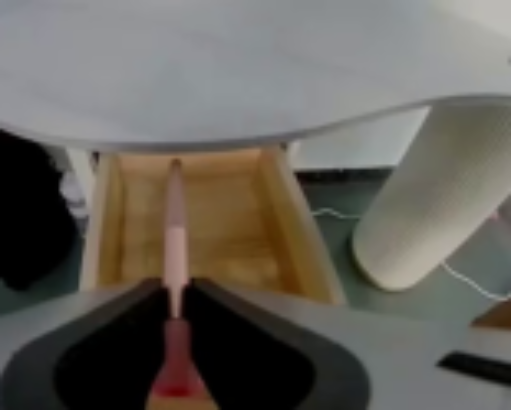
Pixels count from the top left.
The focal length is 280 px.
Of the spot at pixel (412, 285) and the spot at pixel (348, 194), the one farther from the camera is the spot at pixel (348, 194).
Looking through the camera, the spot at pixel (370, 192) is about 113.3 centimeters away.
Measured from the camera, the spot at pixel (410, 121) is 98.2 centimeters away.
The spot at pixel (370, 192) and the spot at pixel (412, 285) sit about 36.9 centimeters from each other.
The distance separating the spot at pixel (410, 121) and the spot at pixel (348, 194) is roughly 34.9 centimeters.
